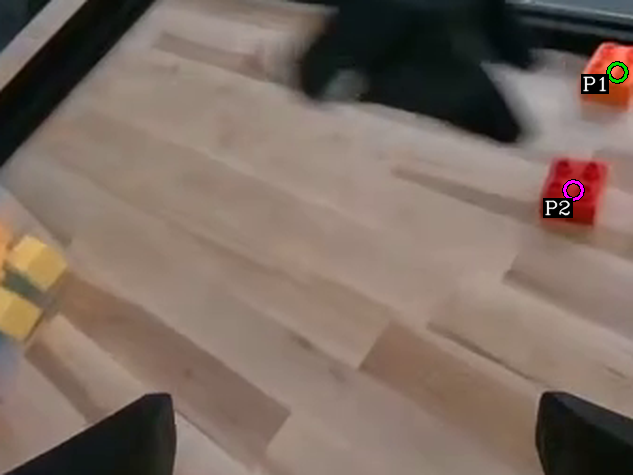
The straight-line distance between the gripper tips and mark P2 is 30.4 centimetres.
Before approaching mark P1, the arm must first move 18.5 centimetres right and 6.3 centimetres up.
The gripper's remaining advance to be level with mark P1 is 31.6 centimetres.
